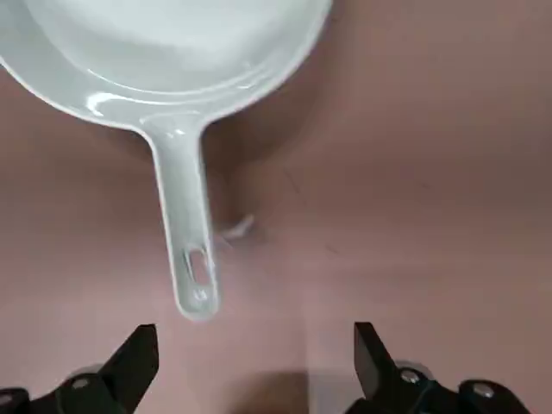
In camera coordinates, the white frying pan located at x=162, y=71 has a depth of 24.6 centimeters.
